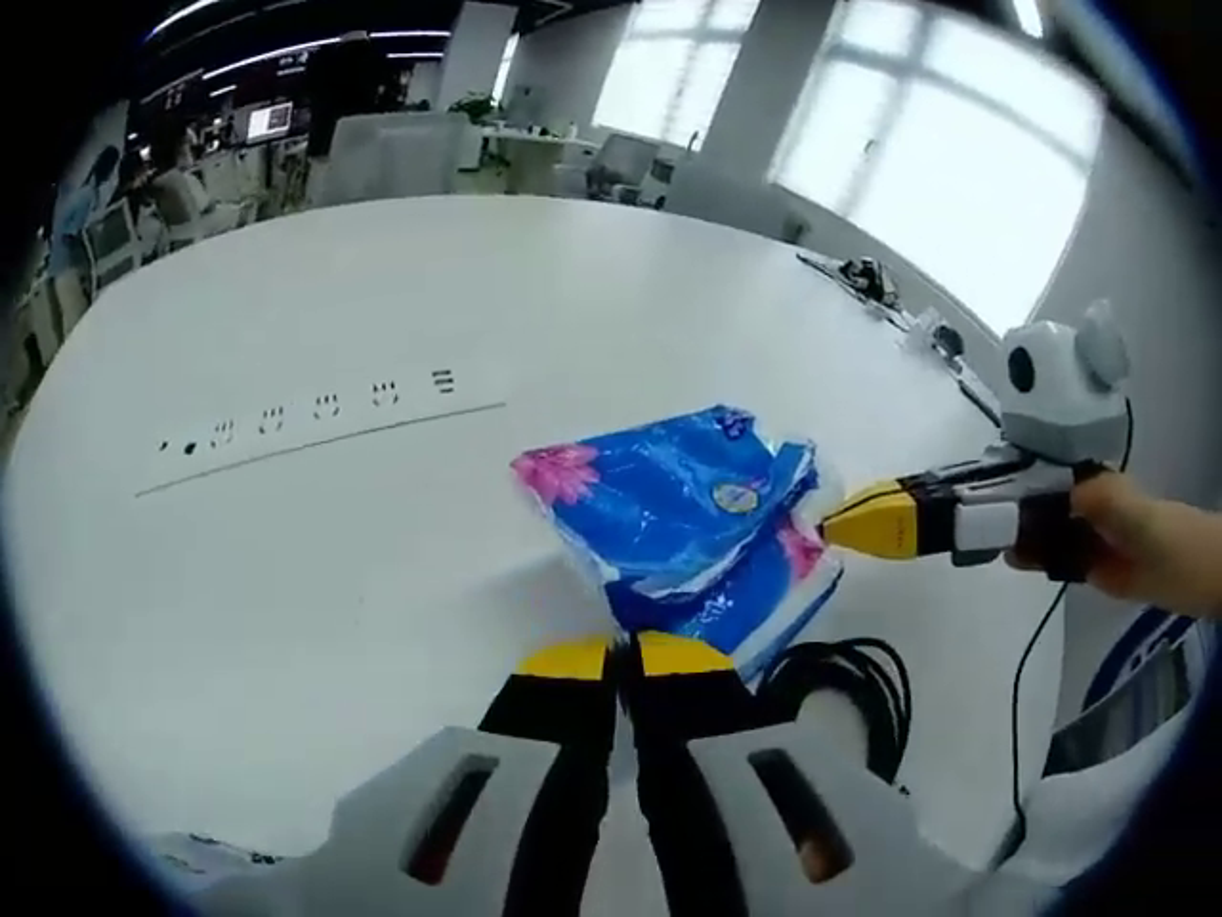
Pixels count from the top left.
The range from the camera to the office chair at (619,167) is 2231 millimetres.
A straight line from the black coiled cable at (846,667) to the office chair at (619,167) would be 2920 millimetres long.
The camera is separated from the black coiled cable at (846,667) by 174 millimetres.
